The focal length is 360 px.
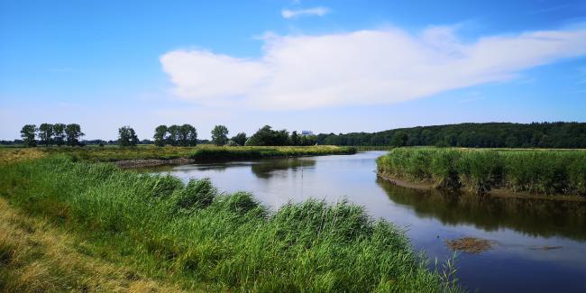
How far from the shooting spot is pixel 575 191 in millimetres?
19938

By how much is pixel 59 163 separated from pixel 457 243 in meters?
21.4

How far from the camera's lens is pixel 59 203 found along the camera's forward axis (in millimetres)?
10875

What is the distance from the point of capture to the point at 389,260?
816 cm

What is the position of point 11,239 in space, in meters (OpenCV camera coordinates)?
(-4.73, 1.56, 5.97)

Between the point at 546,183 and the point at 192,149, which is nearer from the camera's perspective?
the point at 546,183

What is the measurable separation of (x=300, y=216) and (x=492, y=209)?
13229 millimetres

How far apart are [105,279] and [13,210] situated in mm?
6065

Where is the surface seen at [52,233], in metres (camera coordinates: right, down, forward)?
(-5.19, 1.87, 7.69)

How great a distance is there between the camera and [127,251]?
7453 millimetres

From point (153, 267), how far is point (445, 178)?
22.9m

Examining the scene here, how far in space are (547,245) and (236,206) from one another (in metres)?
11.4

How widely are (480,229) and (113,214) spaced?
14259 mm

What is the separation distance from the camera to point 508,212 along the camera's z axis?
18.2 m

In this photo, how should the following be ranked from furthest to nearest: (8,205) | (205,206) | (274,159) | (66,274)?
1. (274,159)
2. (205,206)
3. (8,205)
4. (66,274)

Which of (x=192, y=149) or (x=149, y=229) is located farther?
(x=192, y=149)

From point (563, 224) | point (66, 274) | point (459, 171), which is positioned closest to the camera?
point (66, 274)

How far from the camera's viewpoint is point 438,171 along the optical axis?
25547 mm

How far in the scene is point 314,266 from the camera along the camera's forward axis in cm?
703

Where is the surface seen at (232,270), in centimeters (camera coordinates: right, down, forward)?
(-119, 241, 693)

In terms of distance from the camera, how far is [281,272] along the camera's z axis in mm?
6797

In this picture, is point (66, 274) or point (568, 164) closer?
point (66, 274)

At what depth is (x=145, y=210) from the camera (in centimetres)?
1053
